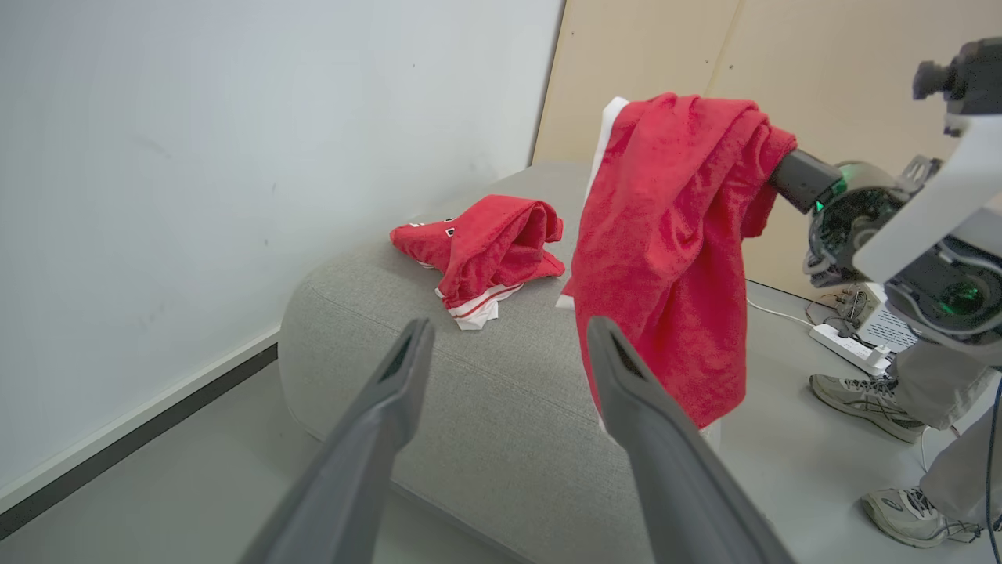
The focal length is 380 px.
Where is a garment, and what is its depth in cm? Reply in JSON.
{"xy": [481, 245], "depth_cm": 39.1}
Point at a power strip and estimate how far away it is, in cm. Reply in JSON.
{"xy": [854, 351], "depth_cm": 118.6}
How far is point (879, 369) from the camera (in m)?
1.099
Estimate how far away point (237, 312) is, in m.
0.666
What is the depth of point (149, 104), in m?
0.440
